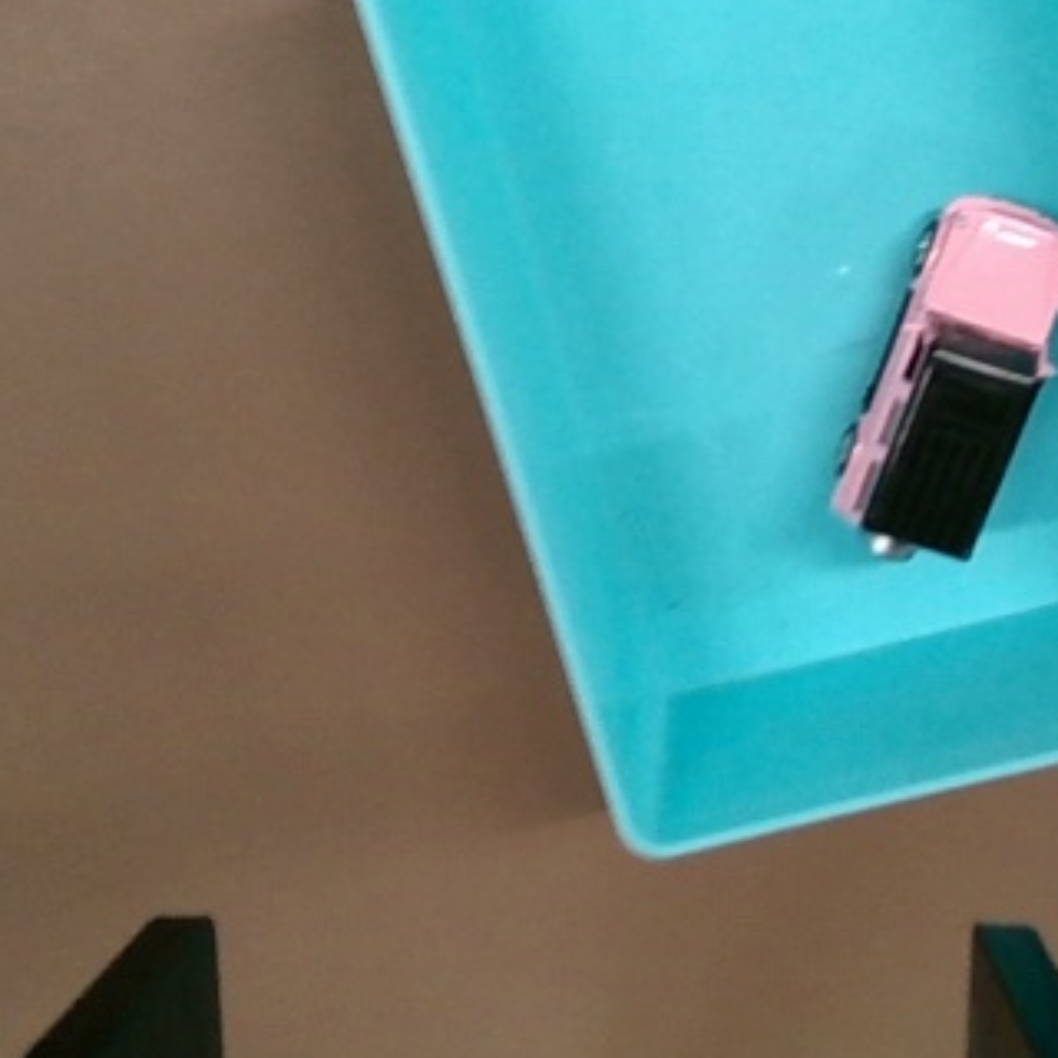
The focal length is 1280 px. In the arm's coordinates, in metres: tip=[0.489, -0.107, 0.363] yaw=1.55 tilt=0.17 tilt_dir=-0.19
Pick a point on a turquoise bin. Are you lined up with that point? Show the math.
Turquoise bin: pixel (725, 11)
Spot straight below the gripper: (679, 401)
Offset right in the picture ≈ 0.017 m
Offset up in the picture ≈ 0.136 m
Picture right, in the arm's axes = (cos(yaw), sin(yaw)) = (cos(1.55), sin(1.55)) = (0.021, 1.000)
Picture up, in the arm's axes = (-sin(yaw), cos(yaw)) = (-1.000, 0.021)
Move = offset right · picture right + offset up · picture up = 0.017 · (0.021, 1.000) + 0.136 · (-1.000, 0.021) = (-0.136, 0.020) m
Target = tip + move = (0.489, -0.107) + (-0.136, 0.020) = (0.353, -0.087) m
Distance to move = √((-0.136)² + 0.020²) = 0.137 m
Lined up (within 0.02 m)? 0.137 ≥ 0.02, so no
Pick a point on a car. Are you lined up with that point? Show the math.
Car: pixel (967, 358)
Spot straight below the gripper: (679, 401)
Offset right in the picture ≈ 0.096 m
Offset up in the picture ≈ 0.024 m
Picture right, in the arm's axes = (cos(yaw), sin(yaw)) = (cos(1.55), sin(1.55)) = (0.021, 1.000)
Picture up, in the arm's axes = (-sin(yaw), cos(yaw)) = (-1.000, 0.021)
Move = offset right · picture right + offset up · picture up = 0.096 · (0.021, 1.000) + 0.024 · (-1.000, 0.021) = (-0.022, 0.097) m
Target = tip + move = (0.489, -0.107) + (-0.022, 0.097) = (0.467, -0.010) m
Distance to move = √((-0.022)² + 0.097²) = 0.099 m
Lined up (within 0.02 m)? 0.099 ≥ 0.02, so no
